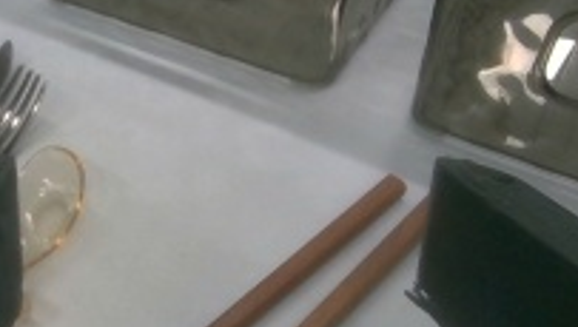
How far back from the lens is pixel column 485, row 154?
about 22.5 centimeters
Is pixel column 317, row 9 less than 50 centimeters away from where the picture was taken? Reply YES or NO.
YES
Does pixel column 525, row 288 lie farther from the camera than pixel column 360, row 129? Reply YES or NO.
NO
What's the camera depth reading for pixel column 24, row 152?
about 22.2 centimeters
Which one is more in the foreground, pixel column 388, row 234 or pixel column 92, row 83?
pixel column 388, row 234
